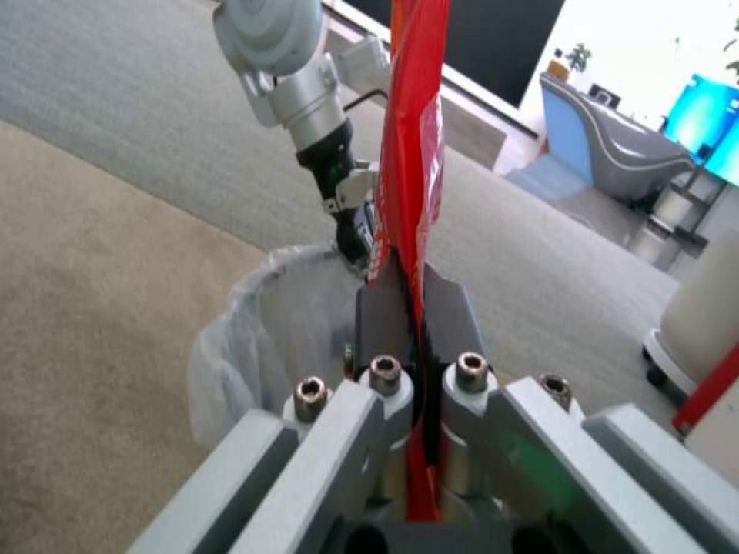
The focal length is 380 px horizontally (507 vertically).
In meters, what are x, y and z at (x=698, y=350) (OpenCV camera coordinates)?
(1.226, 0.209, 1.389)

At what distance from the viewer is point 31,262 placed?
2.012 feet

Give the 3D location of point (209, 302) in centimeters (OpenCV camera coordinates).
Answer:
(-32.2, 4.0, 73.9)

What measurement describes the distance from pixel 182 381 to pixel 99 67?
1.09 meters

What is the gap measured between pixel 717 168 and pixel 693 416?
4.54 metres

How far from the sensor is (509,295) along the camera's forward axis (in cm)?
155.2

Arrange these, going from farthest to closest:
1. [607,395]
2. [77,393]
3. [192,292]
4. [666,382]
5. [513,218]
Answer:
[513,218]
[666,382]
[607,395]
[192,292]
[77,393]

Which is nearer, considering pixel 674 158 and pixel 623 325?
pixel 623 325

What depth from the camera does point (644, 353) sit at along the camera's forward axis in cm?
170.1

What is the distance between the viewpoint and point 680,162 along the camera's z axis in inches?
168.91

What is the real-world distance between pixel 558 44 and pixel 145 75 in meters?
4.94

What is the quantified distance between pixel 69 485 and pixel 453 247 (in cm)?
138.2

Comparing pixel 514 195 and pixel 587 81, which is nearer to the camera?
pixel 514 195

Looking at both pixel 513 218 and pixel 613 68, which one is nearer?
pixel 513 218

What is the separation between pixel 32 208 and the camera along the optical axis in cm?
69.1

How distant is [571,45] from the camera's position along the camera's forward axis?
4.69 metres

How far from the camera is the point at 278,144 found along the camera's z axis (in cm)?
139.1

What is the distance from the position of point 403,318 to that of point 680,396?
1.94m

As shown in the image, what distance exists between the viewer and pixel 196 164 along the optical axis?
42.03 inches

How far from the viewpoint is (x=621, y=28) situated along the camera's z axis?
4566mm

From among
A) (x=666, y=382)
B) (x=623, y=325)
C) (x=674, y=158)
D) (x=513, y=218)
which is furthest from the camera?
(x=674, y=158)

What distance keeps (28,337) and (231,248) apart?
0.39 m

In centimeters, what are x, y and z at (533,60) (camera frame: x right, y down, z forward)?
(210.0, -210.1, 481.0)
